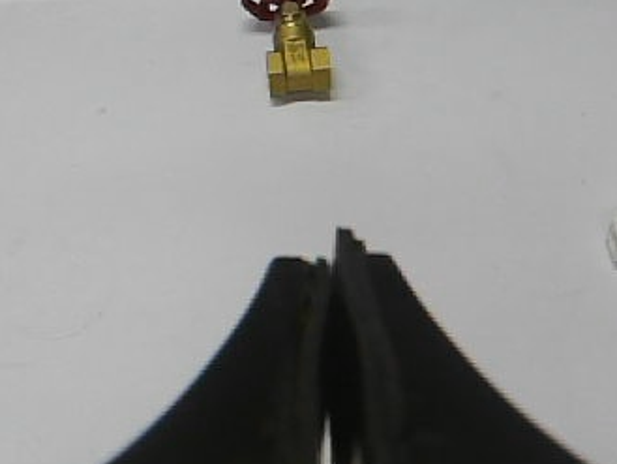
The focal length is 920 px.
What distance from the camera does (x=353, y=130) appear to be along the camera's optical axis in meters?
0.478

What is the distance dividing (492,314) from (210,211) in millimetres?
142

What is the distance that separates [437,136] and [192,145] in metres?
0.128

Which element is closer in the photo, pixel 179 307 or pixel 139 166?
pixel 179 307

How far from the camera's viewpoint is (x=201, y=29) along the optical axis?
527 mm

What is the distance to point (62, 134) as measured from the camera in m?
0.483

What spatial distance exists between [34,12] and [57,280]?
0.635 ft

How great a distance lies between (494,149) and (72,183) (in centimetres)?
21.4

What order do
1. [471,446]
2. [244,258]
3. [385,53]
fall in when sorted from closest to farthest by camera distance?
[471,446]
[244,258]
[385,53]

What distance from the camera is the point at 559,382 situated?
0.393 meters

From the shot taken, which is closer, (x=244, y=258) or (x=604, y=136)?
(x=244, y=258)

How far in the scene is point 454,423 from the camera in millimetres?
82

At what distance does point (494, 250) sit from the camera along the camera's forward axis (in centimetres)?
43.2

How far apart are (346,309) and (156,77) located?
41.5cm

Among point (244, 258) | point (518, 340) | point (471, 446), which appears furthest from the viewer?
point (244, 258)

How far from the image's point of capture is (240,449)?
0.077 m

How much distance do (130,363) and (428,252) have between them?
0.465ft

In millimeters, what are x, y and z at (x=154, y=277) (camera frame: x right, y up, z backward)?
(-70, -20, -430)

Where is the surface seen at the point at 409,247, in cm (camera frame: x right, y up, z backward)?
(4.8, -0.7, -43.6)

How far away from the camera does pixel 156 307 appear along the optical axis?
421 millimetres

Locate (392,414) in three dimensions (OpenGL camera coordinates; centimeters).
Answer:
(0.7, -1.6, -8.4)

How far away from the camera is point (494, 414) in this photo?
8.4 centimetres

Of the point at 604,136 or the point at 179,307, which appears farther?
the point at 604,136
